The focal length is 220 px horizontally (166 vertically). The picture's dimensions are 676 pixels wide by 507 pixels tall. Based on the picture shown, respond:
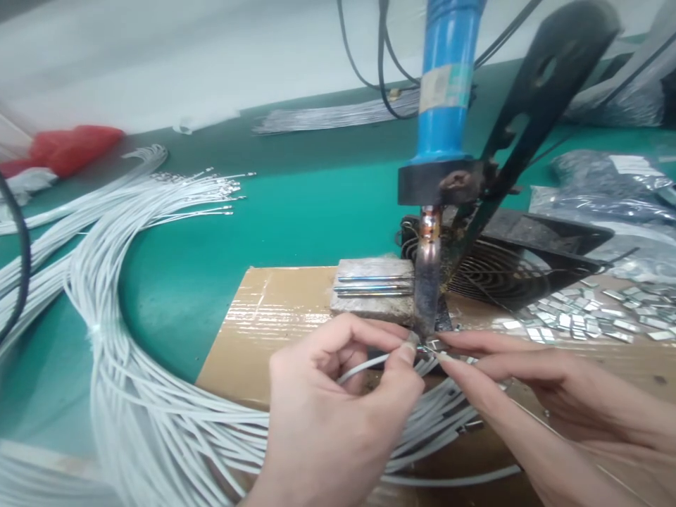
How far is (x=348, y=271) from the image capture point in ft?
0.725

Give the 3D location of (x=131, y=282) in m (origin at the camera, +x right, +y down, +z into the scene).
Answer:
(-0.337, 0.062, 0.361)

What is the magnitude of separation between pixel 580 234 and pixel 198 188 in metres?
0.612

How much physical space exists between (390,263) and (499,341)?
0.115 metres

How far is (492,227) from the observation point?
0.150 metres

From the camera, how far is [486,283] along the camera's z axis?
0.622 feet

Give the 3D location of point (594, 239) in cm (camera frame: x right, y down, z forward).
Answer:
(16.1, -1.2, 14.1)

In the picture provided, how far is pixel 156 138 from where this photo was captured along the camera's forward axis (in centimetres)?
81.8

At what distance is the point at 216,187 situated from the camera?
1.618 ft

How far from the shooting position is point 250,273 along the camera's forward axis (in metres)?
0.318

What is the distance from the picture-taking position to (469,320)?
219 millimetres

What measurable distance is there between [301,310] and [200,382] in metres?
0.138

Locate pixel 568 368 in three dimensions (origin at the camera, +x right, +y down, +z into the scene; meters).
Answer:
(0.101, 0.067, 0.098)

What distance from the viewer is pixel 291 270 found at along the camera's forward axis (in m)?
0.306

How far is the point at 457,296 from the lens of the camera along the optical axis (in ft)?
0.775
